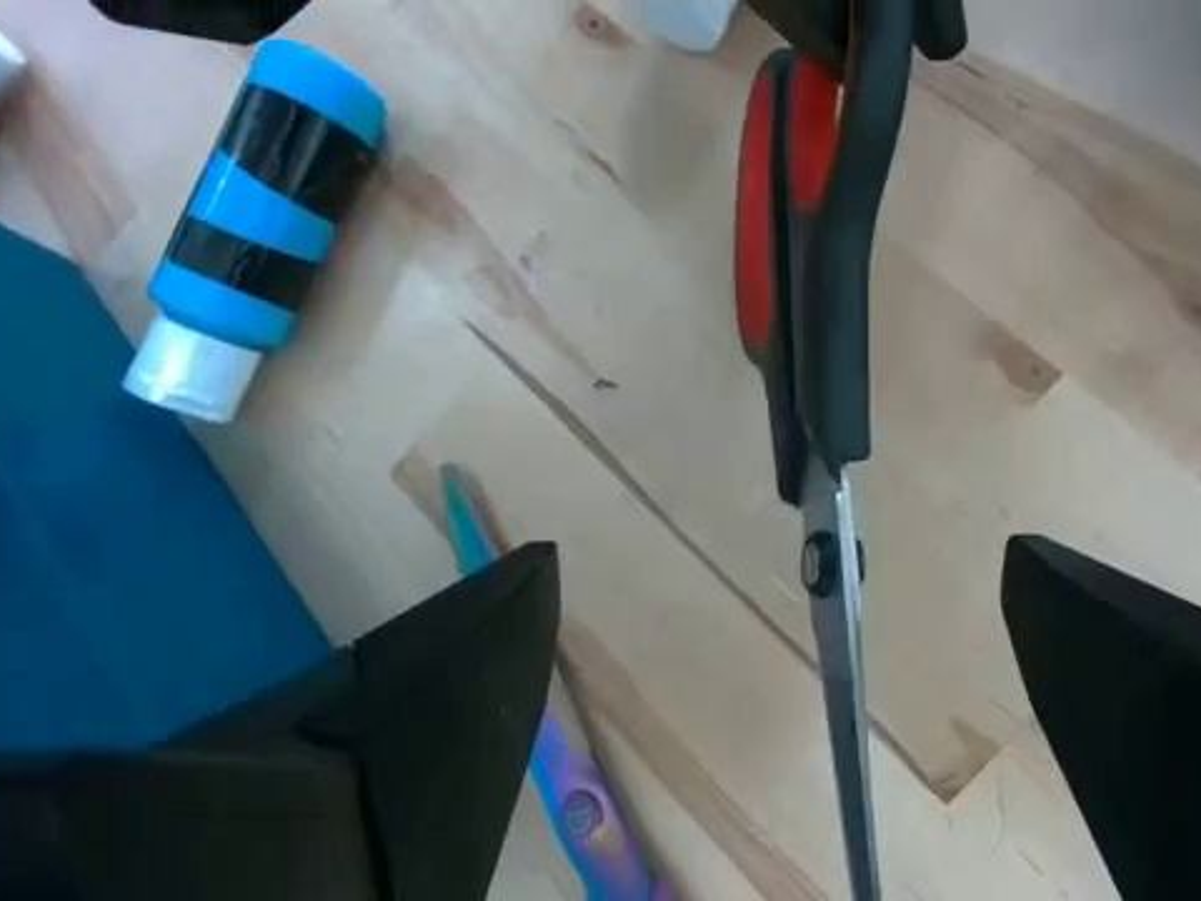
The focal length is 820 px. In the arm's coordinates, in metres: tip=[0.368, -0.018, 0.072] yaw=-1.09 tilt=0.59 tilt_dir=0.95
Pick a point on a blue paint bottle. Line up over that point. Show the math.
Blue paint bottle: at (246, 226)
Going straight down, the gripper lands at: (834, 581)
Gap right in the image ≈ -0.150 m
Gap up in the image ≈ 0.088 m
Image right, in the arm's axes = (cos(yaw), sin(yaw)) = (cos(-1.09), sin(-1.09)) = (0.462, -0.887)
Image up, in the arm's axes = (-sin(yaw), cos(yaw)) = (0.887, 0.462)
Move = gap right * image right + gap up * image up = -0.150 * (0.462, -0.887) + 0.088 * (0.887, 0.462) = (0.009, 0.174) m
Goal = tip + move = (0.368, -0.018) + (0.009, 0.174) = (0.377, 0.156) m
Distance to move = sqrt(0.009^2 + 0.174^2) = 0.174 m
Lined up before the move (within 0.02 m)? 0.174 >= 0.02, so no
